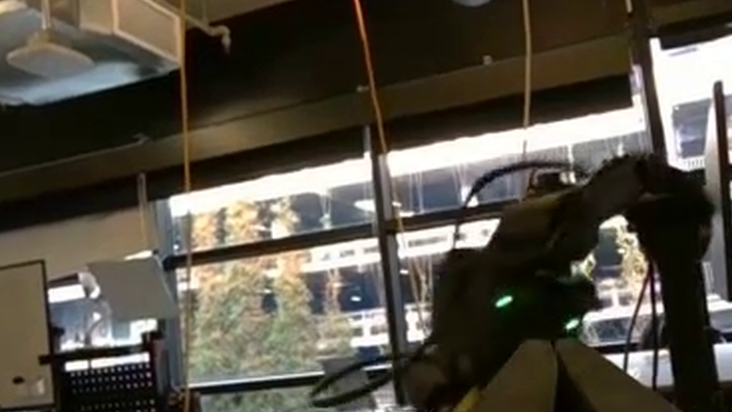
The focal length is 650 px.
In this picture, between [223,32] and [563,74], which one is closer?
[563,74]

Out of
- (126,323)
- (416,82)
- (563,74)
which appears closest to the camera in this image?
(563,74)

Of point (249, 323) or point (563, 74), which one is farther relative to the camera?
point (249, 323)

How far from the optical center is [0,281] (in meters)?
3.794

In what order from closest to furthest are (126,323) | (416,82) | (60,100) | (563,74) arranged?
(563,74), (416,82), (126,323), (60,100)

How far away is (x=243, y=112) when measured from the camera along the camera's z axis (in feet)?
11.806

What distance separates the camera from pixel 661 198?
64.1 centimetres

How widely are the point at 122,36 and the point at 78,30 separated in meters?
0.175

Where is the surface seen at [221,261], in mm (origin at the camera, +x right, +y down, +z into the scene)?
(-754, 306, 3625)

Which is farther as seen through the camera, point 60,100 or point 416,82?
point 60,100

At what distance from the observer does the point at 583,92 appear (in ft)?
9.951

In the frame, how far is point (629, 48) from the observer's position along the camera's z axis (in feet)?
9.539

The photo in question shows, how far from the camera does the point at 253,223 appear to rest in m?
3.580

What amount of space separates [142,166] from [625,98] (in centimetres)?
257.8

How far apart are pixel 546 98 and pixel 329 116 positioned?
1.101 metres

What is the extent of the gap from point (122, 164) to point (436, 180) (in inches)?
69.61

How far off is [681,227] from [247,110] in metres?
3.136

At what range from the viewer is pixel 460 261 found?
1.483ft

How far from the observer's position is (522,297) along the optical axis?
44.5cm

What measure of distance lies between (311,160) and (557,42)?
1385mm

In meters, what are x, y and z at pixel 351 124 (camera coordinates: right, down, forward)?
(-0.059, -0.408, 3.366)

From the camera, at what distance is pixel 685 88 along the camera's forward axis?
2942mm

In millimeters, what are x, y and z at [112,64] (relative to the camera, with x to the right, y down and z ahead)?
(-1221, -685, 3492)
